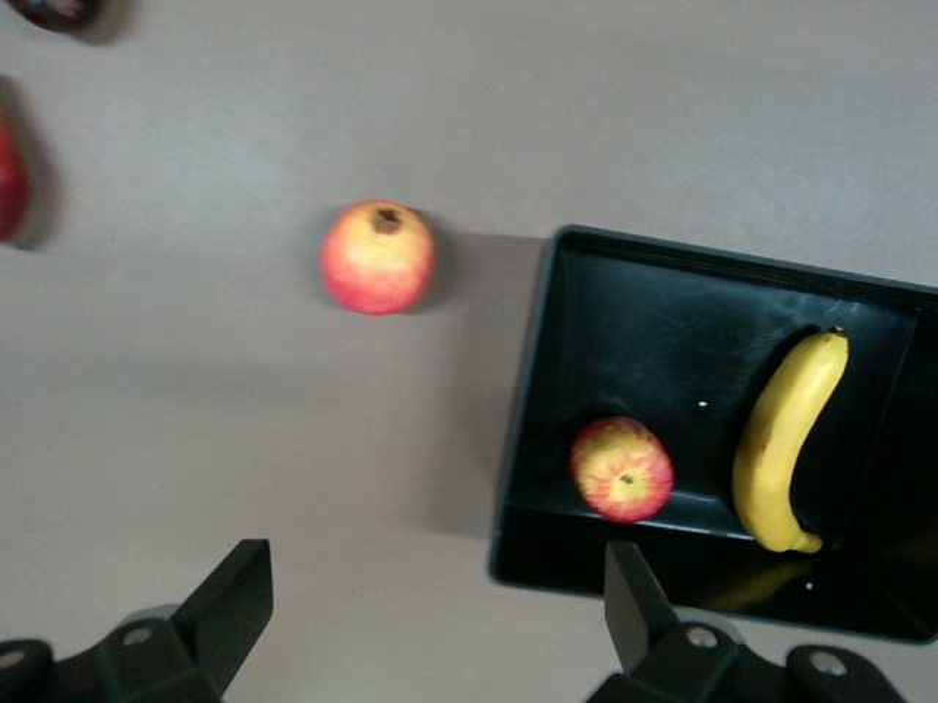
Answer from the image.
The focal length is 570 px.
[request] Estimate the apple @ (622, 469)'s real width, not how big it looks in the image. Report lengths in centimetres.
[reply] 6.9 cm
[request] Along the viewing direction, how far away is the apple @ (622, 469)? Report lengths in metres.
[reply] 0.403 m
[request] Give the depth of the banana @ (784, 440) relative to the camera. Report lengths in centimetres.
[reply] 42.6 cm
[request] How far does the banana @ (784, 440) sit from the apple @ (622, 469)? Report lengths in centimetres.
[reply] 13.2 cm
